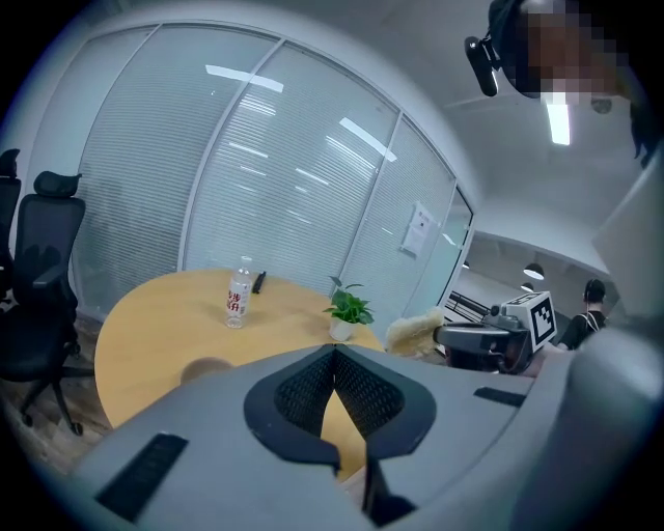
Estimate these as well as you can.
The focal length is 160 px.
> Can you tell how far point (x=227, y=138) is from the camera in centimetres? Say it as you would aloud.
Sixty-six centimetres.
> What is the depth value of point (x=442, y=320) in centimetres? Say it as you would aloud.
Eighteen centimetres.
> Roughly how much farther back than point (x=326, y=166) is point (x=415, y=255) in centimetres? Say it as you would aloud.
Sixty-two centimetres.
